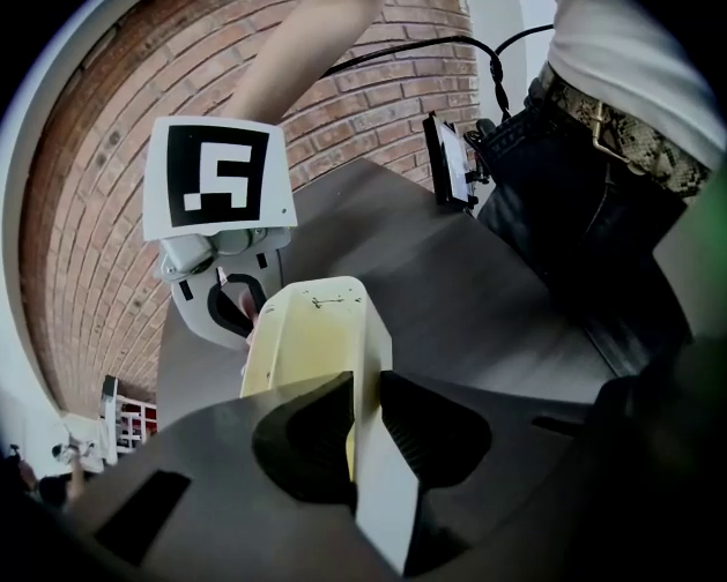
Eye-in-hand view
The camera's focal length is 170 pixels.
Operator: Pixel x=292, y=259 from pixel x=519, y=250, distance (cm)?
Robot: My estimate is 35.5 centimetres.
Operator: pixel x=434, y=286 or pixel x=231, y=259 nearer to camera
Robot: Looks like pixel x=231, y=259.
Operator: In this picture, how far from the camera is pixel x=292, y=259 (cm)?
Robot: It's roughly 30.0 centimetres from the lens.
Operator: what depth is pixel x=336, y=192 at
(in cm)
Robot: Estimated at 36.7 centimetres.
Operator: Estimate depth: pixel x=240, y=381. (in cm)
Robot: It's 21.1 centimetres away.
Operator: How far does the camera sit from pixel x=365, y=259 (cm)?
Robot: Somewhere near 25.1 centimetres.
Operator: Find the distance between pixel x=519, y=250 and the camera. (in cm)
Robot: Approximately 18.3 centimetres.
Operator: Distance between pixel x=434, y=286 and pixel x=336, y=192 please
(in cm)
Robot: ~31.4 centimetres
